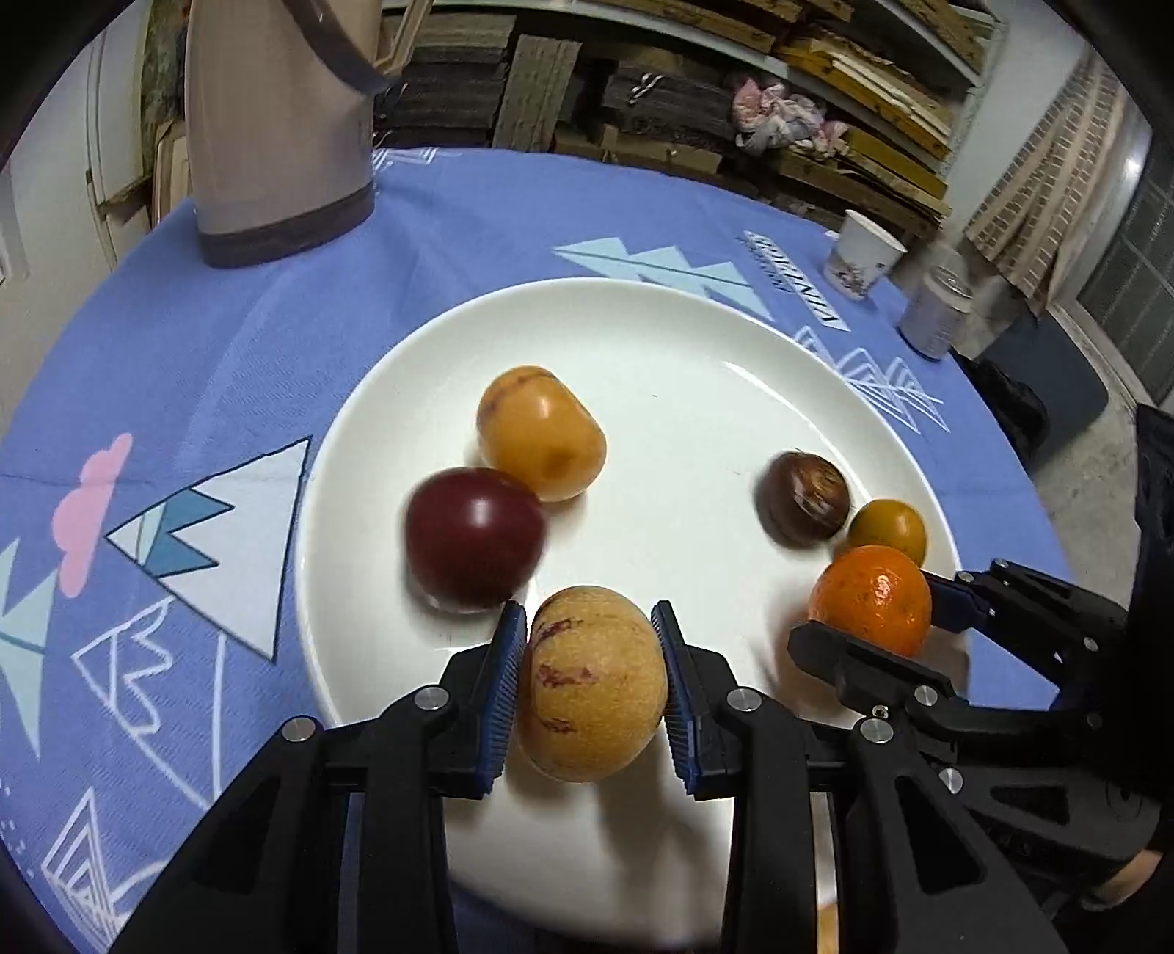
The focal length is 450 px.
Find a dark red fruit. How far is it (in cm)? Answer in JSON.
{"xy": [475, 538], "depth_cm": 10.8}
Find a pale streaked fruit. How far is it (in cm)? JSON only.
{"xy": [591, 683], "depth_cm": 8.1}
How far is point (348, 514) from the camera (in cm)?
11.7
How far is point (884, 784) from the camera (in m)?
0.05
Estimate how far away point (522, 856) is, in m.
0.09
